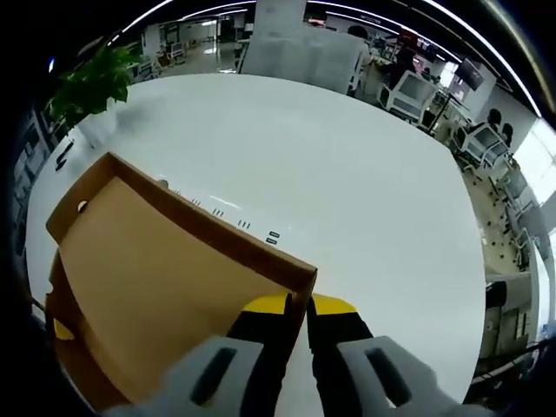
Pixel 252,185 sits 273 millimeters from the camera.
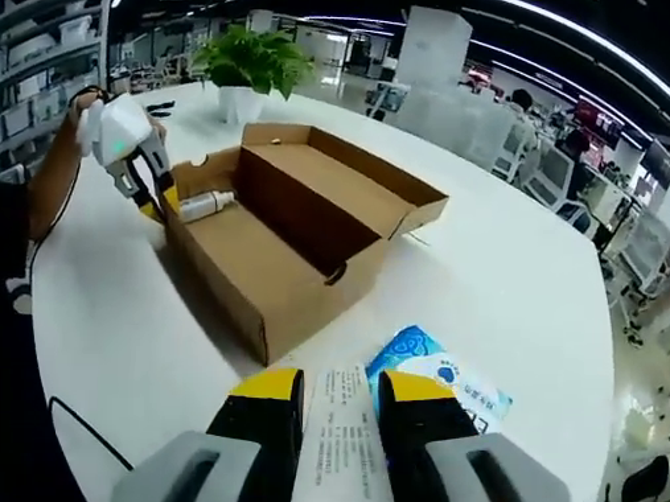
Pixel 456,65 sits 4207 millimeters from the camera.
